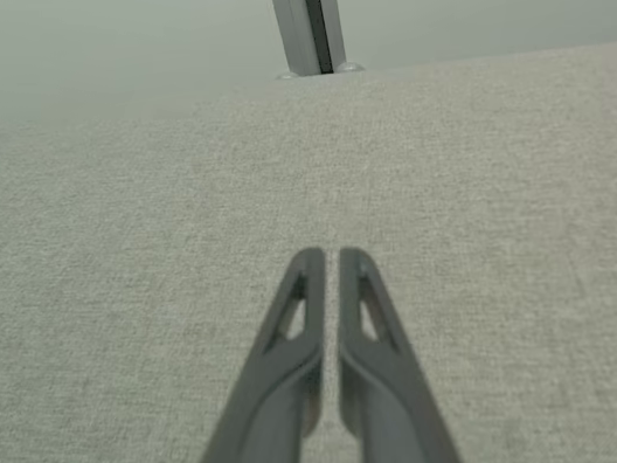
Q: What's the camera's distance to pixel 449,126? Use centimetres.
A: 28.6
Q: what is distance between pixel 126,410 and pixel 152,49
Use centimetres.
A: 59.7
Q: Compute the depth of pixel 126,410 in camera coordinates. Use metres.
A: 0.187
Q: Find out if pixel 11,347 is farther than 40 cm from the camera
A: no
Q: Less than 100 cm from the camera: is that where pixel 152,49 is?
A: yes
